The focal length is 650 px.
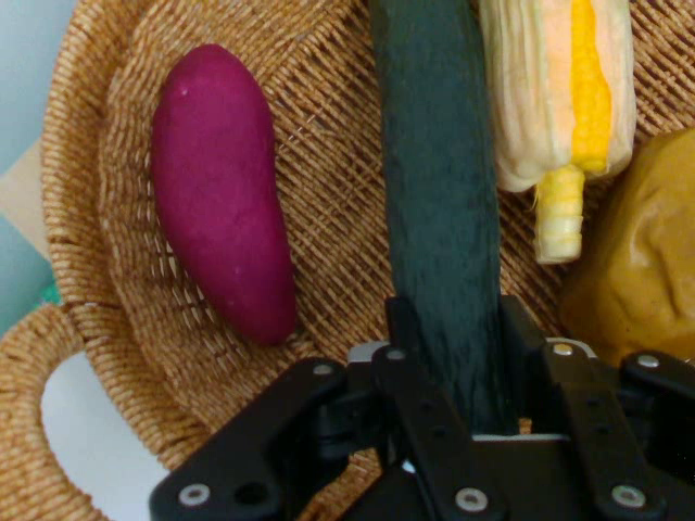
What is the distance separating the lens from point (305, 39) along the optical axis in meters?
0.289

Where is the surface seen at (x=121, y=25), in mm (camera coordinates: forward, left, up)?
(236, 81, 84)

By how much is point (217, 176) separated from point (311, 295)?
0.066m

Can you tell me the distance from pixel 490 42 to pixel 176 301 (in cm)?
15.4

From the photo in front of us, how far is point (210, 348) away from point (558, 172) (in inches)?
5.82

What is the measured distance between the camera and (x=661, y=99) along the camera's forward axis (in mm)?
276

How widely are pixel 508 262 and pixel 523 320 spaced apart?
10.1 centimetres

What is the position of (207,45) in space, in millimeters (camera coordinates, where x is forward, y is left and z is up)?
(259, 55, 84)

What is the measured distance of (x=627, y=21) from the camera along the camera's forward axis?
0.772 feet

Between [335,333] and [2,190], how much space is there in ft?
0.539

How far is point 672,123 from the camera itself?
10.80 inches

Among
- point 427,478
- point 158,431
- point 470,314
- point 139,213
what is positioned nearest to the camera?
point 427,478

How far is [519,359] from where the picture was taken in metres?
0.163

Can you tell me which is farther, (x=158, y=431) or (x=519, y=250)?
(x=519, y=250)

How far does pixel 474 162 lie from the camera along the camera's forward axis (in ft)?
0.624

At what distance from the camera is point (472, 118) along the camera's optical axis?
19.3cm

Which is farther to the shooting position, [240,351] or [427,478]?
[240,351]

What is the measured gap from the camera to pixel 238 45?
282 millimetres

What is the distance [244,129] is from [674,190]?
149mm

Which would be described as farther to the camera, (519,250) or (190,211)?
(519,250)

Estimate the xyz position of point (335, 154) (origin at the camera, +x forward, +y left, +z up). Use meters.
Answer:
(0.283, 0.006, 0.045)

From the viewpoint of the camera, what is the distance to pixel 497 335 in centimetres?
18.3

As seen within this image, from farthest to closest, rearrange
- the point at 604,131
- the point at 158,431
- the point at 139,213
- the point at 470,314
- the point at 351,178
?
the point at 351,178
the point at 139,213
the point at 604,131
the point at 158,431
the point at 470,314
